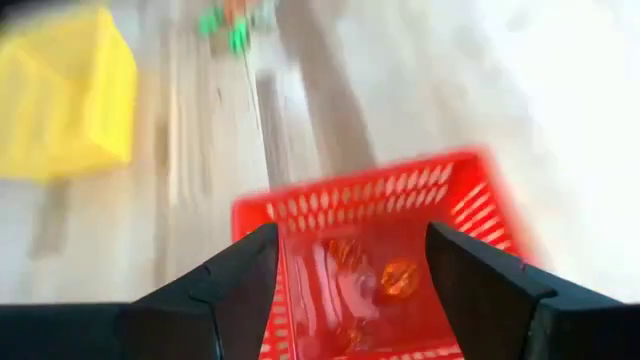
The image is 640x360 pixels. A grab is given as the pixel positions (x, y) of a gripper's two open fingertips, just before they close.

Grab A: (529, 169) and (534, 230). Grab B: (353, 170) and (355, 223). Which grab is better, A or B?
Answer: B

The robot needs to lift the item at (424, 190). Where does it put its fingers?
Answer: [[384, 155], [385, 227]]

